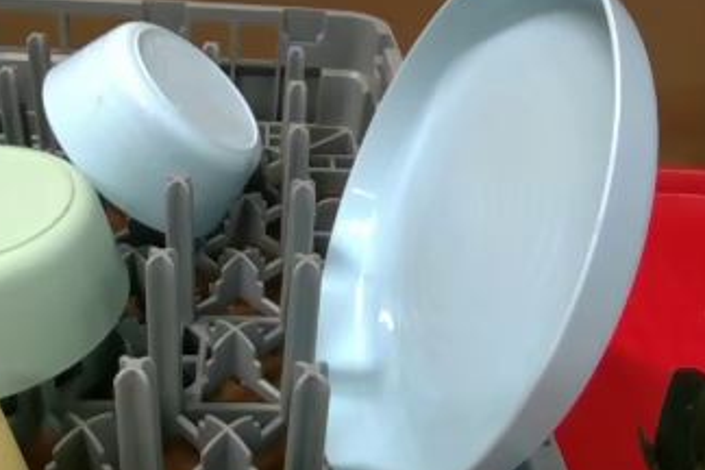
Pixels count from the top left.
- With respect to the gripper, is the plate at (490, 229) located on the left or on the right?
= right
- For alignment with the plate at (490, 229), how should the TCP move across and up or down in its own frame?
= 2.4 in right, 2.3 in down
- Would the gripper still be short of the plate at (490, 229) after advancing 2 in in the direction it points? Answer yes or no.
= yes
